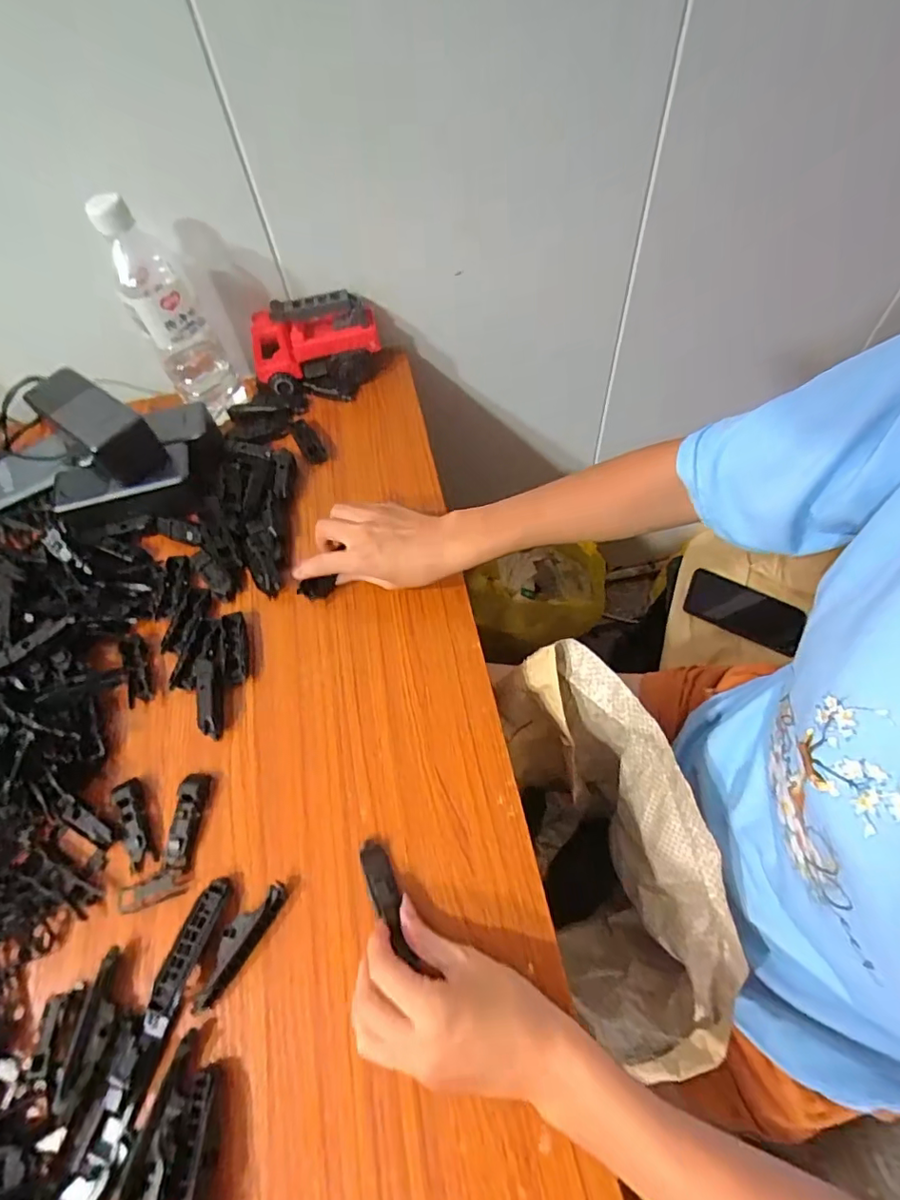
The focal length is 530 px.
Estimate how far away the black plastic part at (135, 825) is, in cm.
38.8
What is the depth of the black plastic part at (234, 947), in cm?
34.5
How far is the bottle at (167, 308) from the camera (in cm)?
52.2
